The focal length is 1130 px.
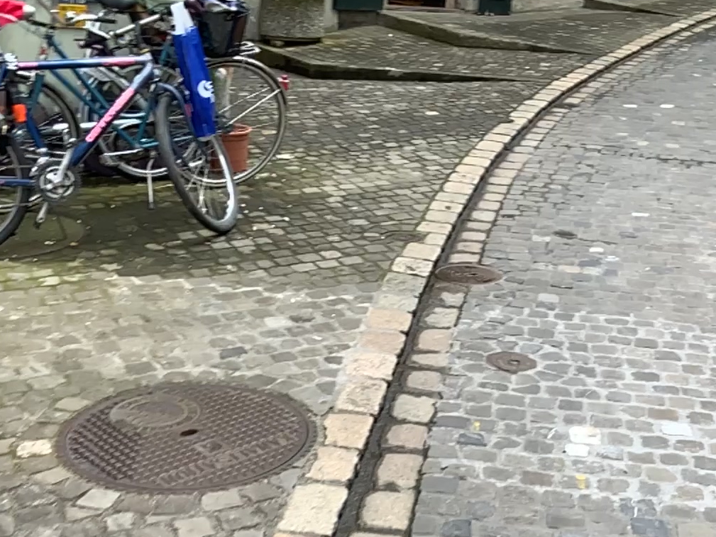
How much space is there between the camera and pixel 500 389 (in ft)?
12.2

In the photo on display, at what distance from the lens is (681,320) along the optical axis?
4.40 m

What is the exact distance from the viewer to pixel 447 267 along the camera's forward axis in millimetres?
4874

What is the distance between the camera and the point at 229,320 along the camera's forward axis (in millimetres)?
4148

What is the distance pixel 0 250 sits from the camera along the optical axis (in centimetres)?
486

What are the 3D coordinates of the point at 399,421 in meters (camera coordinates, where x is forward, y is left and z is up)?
(3.47, -0.13, -0.47)

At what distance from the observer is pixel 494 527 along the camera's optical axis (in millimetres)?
2889

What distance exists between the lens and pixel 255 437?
10.6ft

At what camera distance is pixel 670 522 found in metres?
2.94

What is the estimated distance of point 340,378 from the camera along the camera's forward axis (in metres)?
3.66
